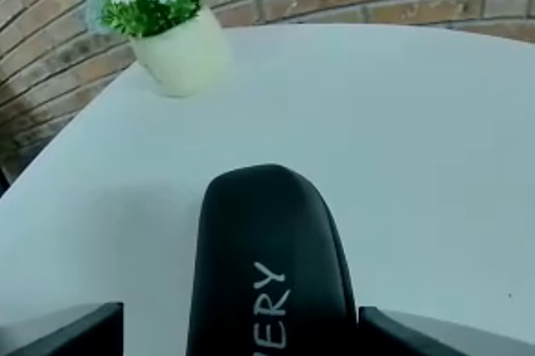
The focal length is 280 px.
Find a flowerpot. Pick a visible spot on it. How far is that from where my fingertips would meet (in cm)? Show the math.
Where the fingertips would meet: pixel (212, 308), depth ~ 10.7 cm
Flowerpot: pixel (186, 59), depth ~ 29.1 cm
Ahead = object depth - fingertip depth = 29.1 - 10.7 = 18.4 cm
Right of the fingertips ~ -4.0 cm
Down from the fingertips ~ -18.3 cm
Straight-line distance = sqrt(ahead**2 + right**2 + down**2) = sqrt(18.4**2 + (-4.0)**2 + (-18.3)**2) = 26.3 cm
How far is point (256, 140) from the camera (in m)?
0.240
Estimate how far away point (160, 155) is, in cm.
27.3
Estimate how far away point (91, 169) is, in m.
0.303
